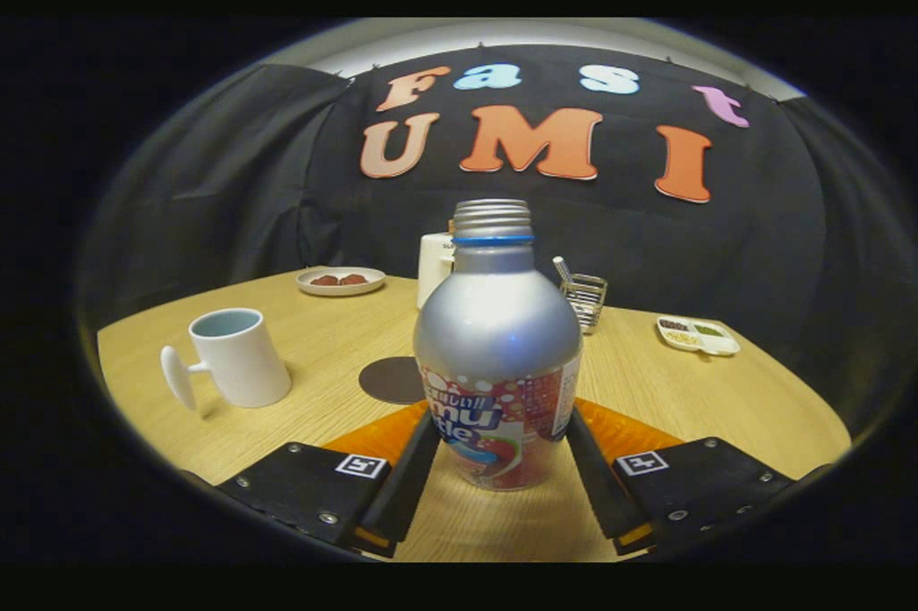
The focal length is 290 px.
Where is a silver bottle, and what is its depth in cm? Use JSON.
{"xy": [496, 354], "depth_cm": 9.1}
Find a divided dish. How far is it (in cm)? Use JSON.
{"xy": [699, 335], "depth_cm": 45.1}
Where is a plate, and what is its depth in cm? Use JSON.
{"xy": [341, 292], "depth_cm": 51.6}
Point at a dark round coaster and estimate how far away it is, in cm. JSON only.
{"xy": [390, 380], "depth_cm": 26.4}
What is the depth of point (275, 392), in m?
0.19
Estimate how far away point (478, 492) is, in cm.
15.4
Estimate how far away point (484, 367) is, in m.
0.09
